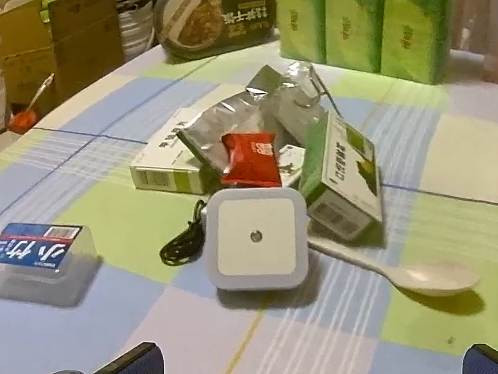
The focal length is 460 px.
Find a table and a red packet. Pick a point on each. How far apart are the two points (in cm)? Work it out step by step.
Table: pixel (253, 365), depth ≈ 25.4 cm
Red packet: pixel (250, 159), depth ≈ 34.9 cm
Offset in the image plane ≈ 13.4 cm
Depth offset = 34.9 - 25.4 = 9.5 cm
Straight-line distance = √(offset in the image plane² + depth offset²) = √(13.4² + 9.5²) = 16.4 cm
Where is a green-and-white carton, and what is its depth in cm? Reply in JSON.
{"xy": [343, 180], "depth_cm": 32.1}
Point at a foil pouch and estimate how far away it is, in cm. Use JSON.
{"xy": [223, 123], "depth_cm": 38.3}
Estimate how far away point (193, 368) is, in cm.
25.1
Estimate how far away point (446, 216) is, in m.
0.365
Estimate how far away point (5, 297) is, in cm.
28.5
